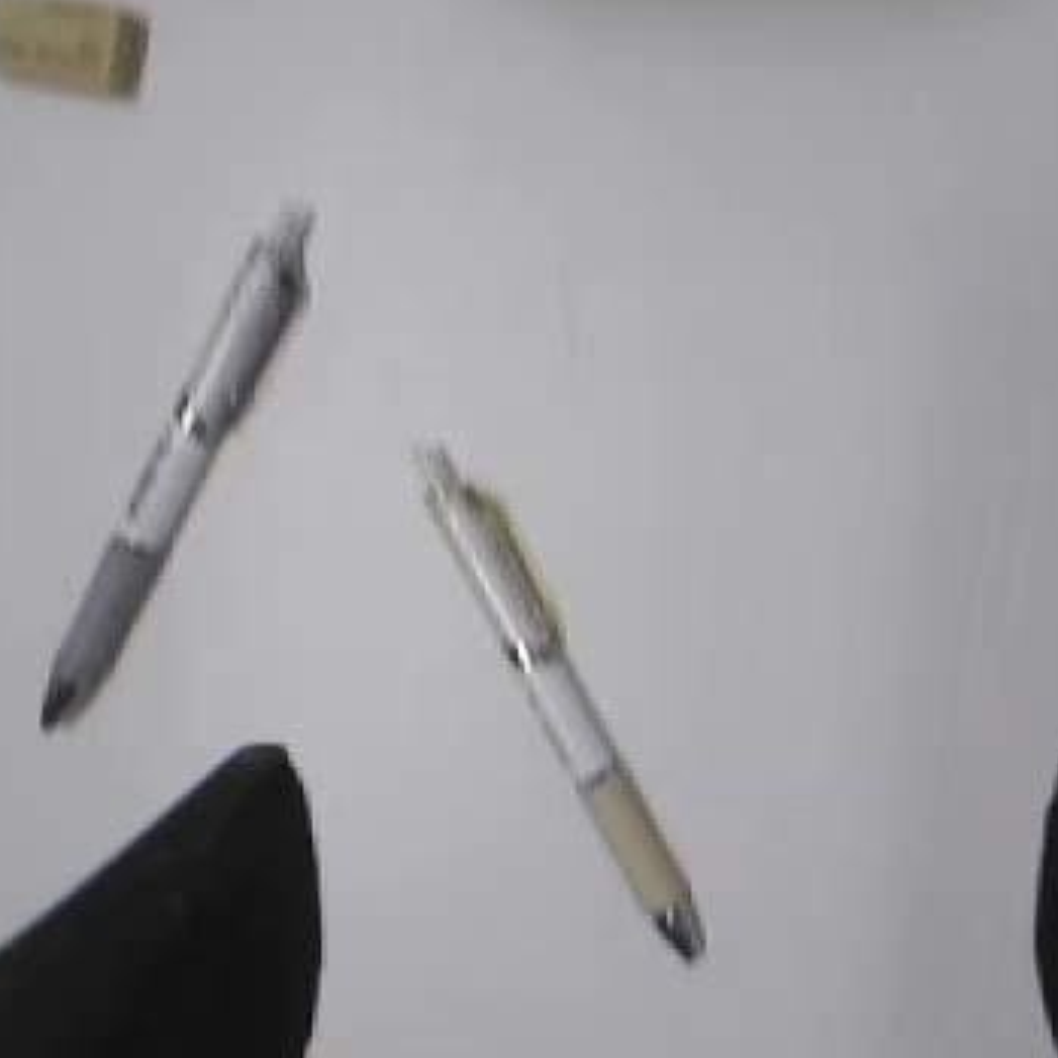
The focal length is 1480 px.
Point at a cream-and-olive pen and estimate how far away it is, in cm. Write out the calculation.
Position in the image: (471, 522)
Endpoints: (434, 447), (699, 955)
Apparent size = √((699 - 434)² + (955 - 447)²) = 573 px
Physical size ≈ 14.2 cm
Depth = focal length · physical size / apparent size = 1480 · 14.2 / 573 = 36.7 cm
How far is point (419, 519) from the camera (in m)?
0.368
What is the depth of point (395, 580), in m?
0.369
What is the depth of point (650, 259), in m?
0.361
